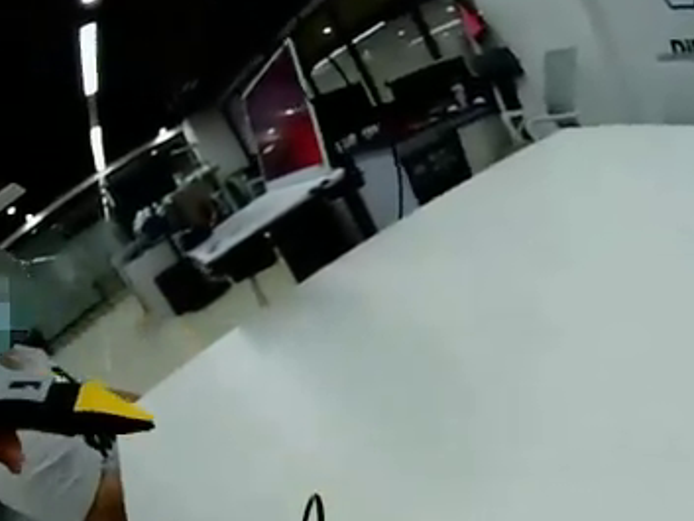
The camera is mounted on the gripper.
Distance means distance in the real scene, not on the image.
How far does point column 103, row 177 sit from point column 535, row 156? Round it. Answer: 17 ft.
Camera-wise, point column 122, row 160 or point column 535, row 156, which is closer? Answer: Point column 535, row 156.
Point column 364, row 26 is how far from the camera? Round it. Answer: 12 ft.
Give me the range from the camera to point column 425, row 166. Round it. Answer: 7 ft.
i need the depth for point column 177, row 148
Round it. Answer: 16 ft.
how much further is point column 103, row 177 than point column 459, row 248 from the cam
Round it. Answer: 13 ft.
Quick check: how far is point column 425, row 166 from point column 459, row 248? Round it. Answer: 6 ft.
